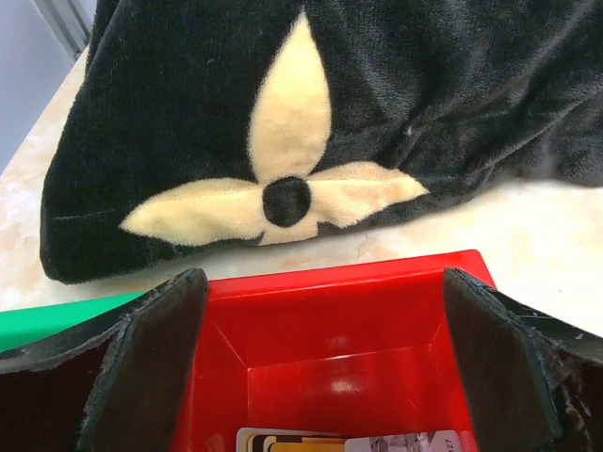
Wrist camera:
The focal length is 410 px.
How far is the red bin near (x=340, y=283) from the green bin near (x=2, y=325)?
Around 0.155 meters
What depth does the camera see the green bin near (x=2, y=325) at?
Around 0.189 meters
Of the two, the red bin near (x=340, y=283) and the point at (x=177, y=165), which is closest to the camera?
The red bin near (x=340, y=283)
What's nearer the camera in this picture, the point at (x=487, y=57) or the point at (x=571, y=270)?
The point at (x=487, y=57)
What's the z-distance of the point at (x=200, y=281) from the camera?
Around 0.145 meters
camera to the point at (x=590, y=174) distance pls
Around 0.254 meters
